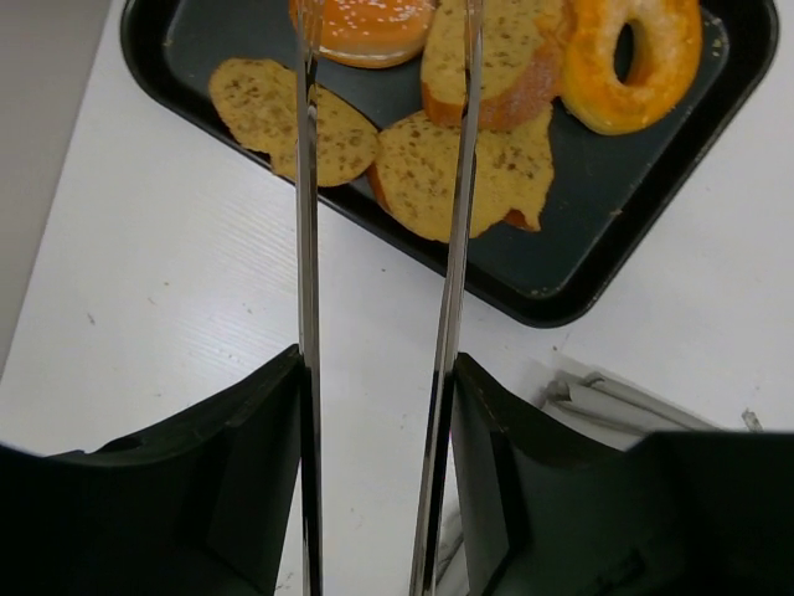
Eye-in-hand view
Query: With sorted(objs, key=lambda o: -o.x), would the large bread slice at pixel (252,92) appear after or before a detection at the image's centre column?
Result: After.
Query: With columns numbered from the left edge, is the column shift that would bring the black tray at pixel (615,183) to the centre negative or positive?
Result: Negative.
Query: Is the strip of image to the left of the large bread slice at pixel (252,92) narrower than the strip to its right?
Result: Yes.
